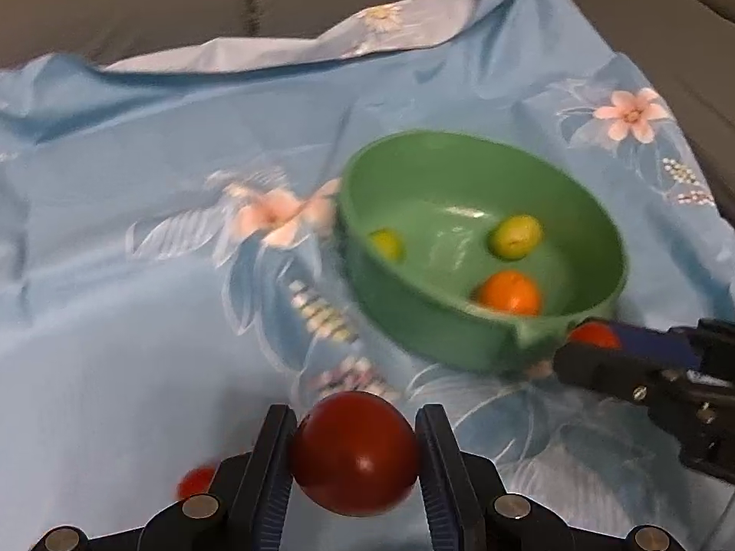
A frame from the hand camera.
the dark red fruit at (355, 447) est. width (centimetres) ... 3
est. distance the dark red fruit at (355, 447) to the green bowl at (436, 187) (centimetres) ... 32
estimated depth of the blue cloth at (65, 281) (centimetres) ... 28
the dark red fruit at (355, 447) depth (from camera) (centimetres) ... 10
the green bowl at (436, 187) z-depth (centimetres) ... 39
